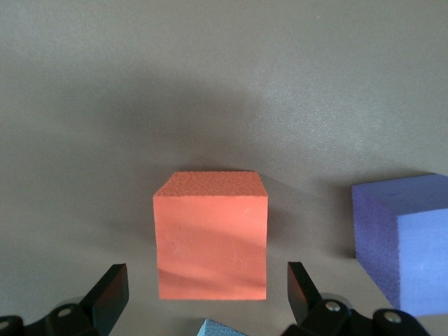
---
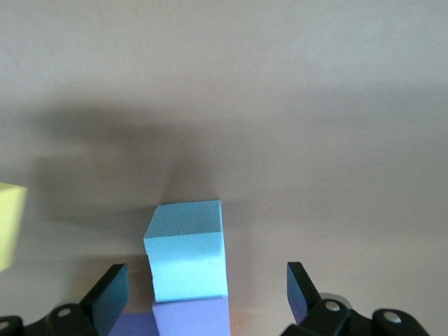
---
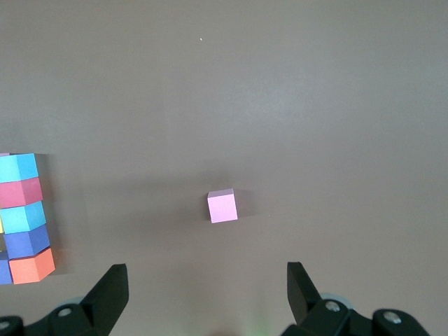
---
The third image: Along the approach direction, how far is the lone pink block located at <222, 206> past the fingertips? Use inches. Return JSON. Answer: {"result_in": 17.4}
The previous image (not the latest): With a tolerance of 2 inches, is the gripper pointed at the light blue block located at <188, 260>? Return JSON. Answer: {"result": true}
